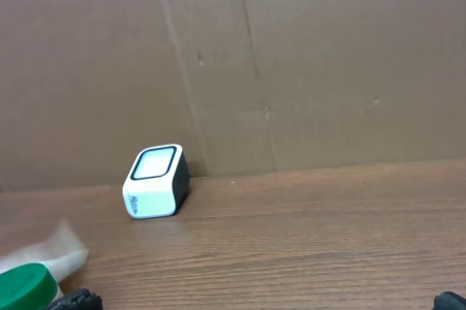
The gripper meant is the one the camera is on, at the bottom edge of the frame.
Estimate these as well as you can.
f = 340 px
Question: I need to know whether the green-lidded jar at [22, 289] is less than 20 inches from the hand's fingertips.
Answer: Yes

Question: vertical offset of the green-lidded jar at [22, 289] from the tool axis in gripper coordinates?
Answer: Down 5.6 inches

